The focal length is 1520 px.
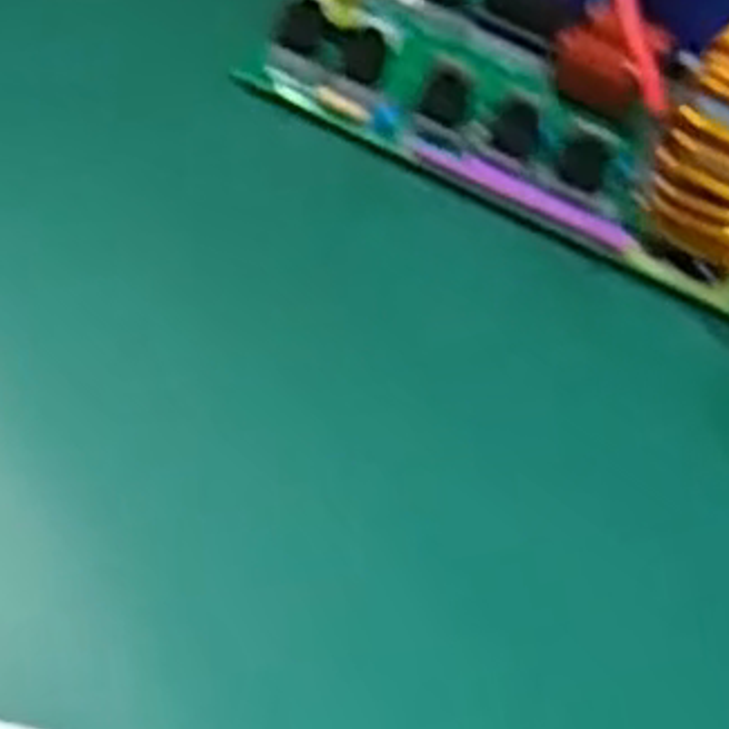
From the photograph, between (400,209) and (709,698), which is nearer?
(709,698)

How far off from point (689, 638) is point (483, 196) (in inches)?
5.69

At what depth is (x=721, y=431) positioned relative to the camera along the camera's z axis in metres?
0.435

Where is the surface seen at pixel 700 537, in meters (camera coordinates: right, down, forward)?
(0.094, 0.048, 0.428)

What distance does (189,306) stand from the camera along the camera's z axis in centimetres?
49.4

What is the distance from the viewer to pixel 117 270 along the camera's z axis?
1.644 ft

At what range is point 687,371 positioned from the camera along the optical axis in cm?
44.1

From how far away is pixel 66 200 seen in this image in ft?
1.653

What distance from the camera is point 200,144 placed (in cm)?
49.7

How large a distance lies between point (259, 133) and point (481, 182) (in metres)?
0.076

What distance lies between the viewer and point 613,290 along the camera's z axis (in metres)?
0.452

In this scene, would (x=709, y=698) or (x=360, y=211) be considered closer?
(x=709, y=698)

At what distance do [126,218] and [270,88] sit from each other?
0.064 m

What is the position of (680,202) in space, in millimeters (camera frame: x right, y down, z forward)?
(86, -44, 418)

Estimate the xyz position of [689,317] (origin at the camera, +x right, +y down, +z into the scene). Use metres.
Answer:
(0.094, -0.014, 0.444)

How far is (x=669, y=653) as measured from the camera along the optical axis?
1.379 ft

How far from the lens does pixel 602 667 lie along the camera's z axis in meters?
0.422

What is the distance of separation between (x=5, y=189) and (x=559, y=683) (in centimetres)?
24.2

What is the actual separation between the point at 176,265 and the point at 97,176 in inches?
1.66

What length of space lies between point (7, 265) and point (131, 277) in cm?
4.2
